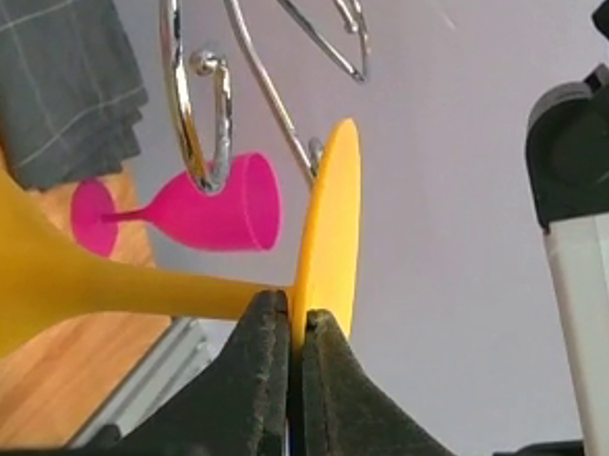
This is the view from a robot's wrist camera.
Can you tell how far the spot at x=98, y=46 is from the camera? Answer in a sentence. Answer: The spot at x=98, y=46 sits about 0.718m away.
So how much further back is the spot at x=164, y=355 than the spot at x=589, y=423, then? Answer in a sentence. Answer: My estimate is 0.363m.
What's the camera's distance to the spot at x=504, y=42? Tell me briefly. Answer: 0.723m.
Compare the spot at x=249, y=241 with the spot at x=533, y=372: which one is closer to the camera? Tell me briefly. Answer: The spot at x=249, y=241, by the look of it.
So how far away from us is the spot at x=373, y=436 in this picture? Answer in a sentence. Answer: The camera is 0.085m from the spot at x=373, y=436.
